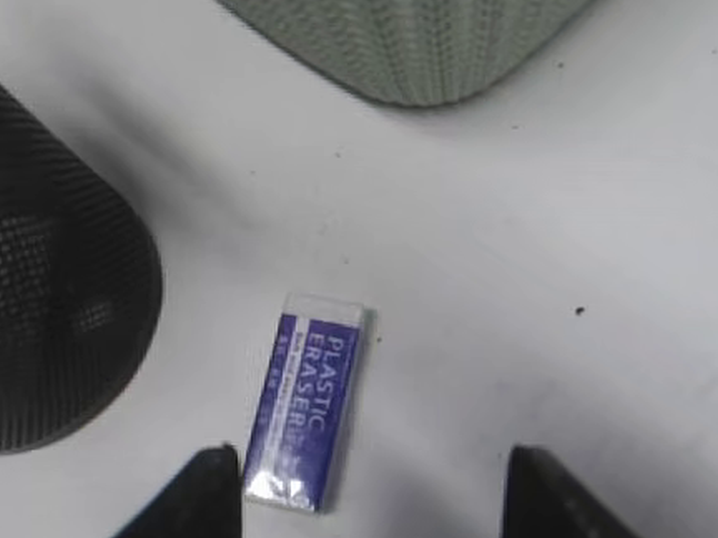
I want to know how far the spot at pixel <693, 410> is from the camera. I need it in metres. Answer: 0.184 metres.
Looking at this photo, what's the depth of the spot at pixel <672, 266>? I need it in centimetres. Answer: 19.5 centimetres.
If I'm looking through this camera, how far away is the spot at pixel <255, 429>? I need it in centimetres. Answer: 18.5 centimetres.
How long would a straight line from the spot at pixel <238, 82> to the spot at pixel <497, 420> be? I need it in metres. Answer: 0.115 metres.
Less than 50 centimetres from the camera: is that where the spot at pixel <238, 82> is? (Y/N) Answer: Y.
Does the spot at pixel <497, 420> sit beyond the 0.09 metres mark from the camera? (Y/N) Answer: Y.
